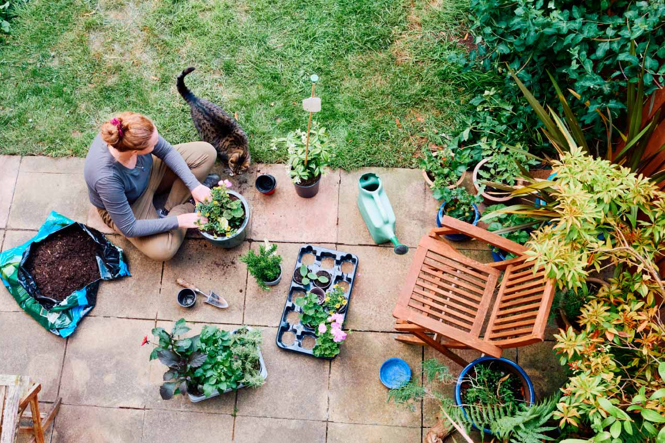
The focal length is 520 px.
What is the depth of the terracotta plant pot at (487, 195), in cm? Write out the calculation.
Endpoints: (481, 160), (506, 201)
Real size ≈ 34.4 cm
Size in the image = √((506 − 481)² + (201 − 160)²) = 48 px
Distance = focal length × real size ÷ size in the image = 520 × 34.4 ÷ 48 = 372.7 cm
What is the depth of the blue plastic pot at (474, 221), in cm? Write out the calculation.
Endpoints: (435, 217), (479, 217)
Real size ≈ 31.4 cm
Size in the image = 479 − 435 = 44 px
Distance = focal length × real size ÷ size in the image = 520 × 31.4 ÷ 44 = 371.1 cm
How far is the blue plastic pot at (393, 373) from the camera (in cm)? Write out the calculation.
Endpoints: (379, 373), (411, 373)
Real size ≈ 21.8 cm
Size in the image = 411 − 379 = 32 px
Distance = focal length × real size ÷ size in the image = 520 × 21.8 ÷ 32 = 354.2 cm
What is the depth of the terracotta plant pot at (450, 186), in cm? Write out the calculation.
Endpoints: (421, 173), (467, 174)
Real size ≈ 34.2 cm
Size in the image = √((467 − 421)² + (174 − 173)²) = 46 px
Distance = focal length × real size ÷ size in the image = 520 × 34.2 ÷ 46 = 386.6 cm
